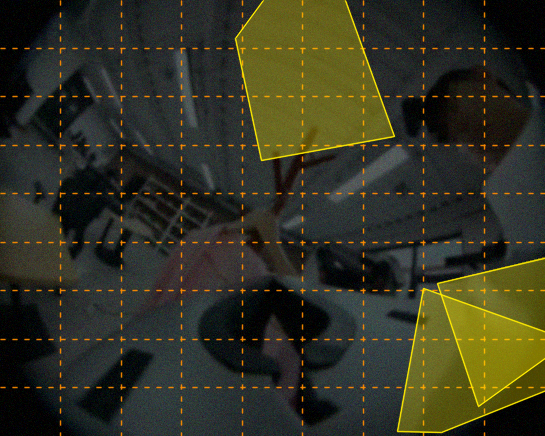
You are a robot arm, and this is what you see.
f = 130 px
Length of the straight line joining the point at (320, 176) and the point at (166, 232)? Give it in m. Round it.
4.3m

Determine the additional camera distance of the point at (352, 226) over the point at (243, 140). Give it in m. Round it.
0.8m

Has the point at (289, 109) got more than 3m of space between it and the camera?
No

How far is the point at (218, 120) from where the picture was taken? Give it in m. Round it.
1.7m

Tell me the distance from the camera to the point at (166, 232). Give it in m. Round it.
3.2m

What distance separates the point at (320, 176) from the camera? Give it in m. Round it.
1.9m

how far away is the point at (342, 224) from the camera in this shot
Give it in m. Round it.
3.1m

